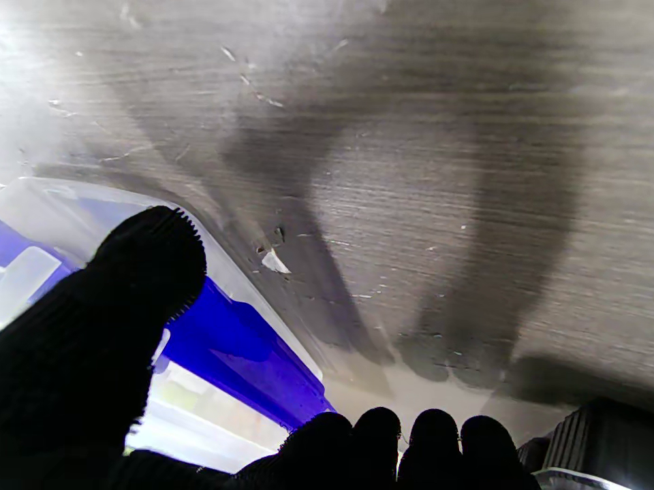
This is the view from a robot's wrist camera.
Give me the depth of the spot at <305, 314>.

Roughly 18.2 cm

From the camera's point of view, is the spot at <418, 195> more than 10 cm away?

No

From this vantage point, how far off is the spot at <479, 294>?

Roughly 10.4 cm

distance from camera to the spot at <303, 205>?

Roughly 10.6 cm

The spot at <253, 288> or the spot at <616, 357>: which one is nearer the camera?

The spot at <616, 357>

